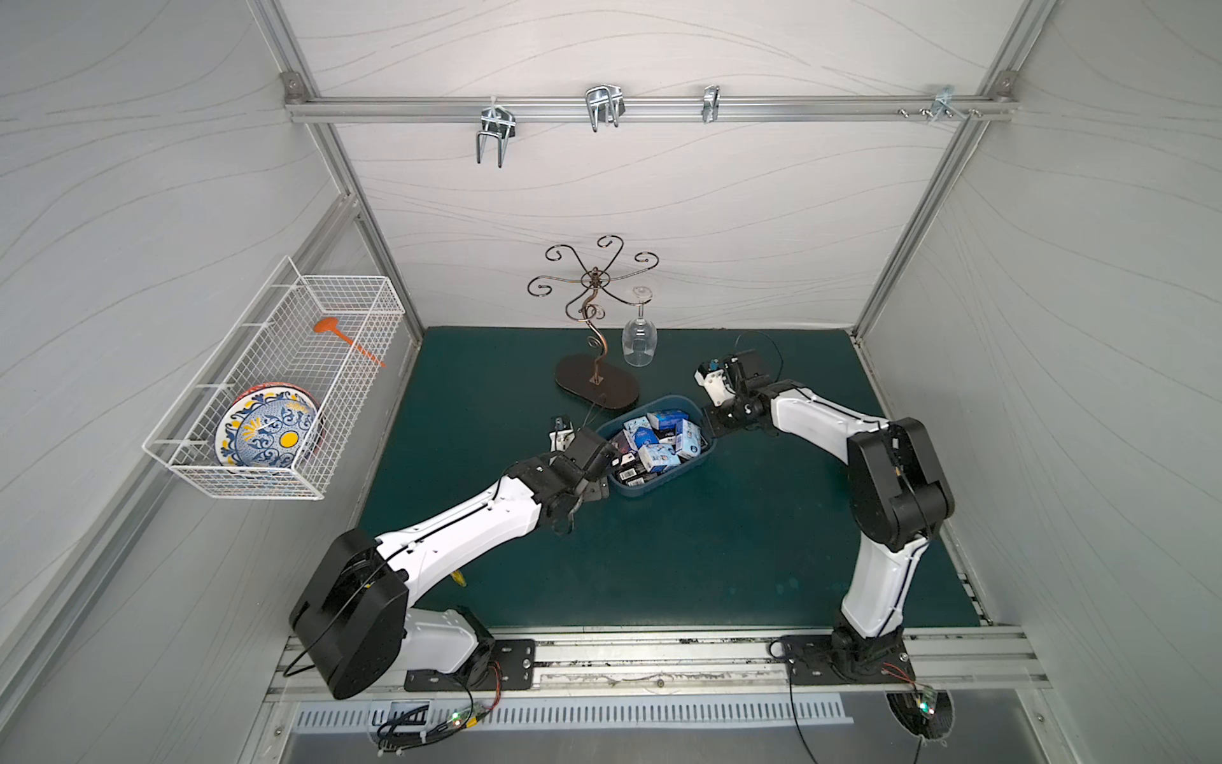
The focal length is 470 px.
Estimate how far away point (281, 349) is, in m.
0.729
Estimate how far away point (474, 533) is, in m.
0.504
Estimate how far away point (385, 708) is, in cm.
71.5
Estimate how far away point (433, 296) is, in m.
1.171
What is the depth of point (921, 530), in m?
0.528
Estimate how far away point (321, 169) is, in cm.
88.7
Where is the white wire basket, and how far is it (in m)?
(279, 404), 0.631 m
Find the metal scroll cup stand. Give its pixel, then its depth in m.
(598, 379), 1.111 m
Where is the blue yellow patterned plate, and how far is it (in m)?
(265, 425), 0.632 m
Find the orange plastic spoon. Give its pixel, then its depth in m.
(328, 324), 0.794 m
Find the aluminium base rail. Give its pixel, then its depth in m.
(592, 660), 0.761 m
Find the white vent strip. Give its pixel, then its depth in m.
(501, 713), 0.714 m
